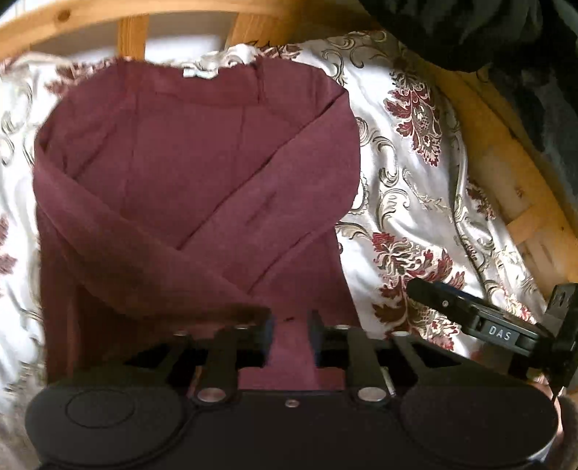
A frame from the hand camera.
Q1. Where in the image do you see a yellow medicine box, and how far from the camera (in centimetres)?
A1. Not in the image

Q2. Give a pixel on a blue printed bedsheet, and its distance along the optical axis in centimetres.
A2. No blue printed bedsheet in view

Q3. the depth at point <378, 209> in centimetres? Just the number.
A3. 35.8

